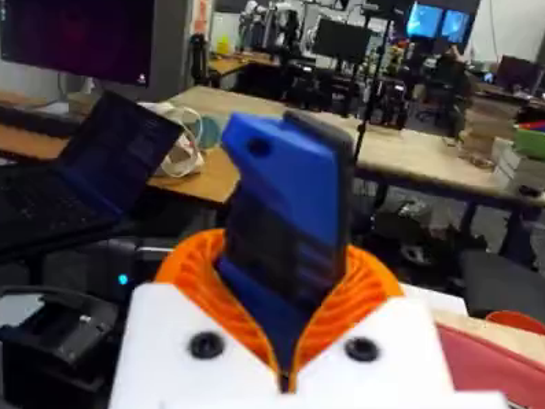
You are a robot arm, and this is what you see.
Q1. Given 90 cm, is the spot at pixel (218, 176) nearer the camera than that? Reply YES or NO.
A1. NO

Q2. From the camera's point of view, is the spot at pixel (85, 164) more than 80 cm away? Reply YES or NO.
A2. YES

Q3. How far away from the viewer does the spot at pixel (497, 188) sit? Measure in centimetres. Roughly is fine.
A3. 202

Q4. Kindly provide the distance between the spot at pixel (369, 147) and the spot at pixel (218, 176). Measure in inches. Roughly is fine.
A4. 39

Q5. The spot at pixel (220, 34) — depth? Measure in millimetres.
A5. 4603

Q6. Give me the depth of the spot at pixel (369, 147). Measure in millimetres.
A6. 2272

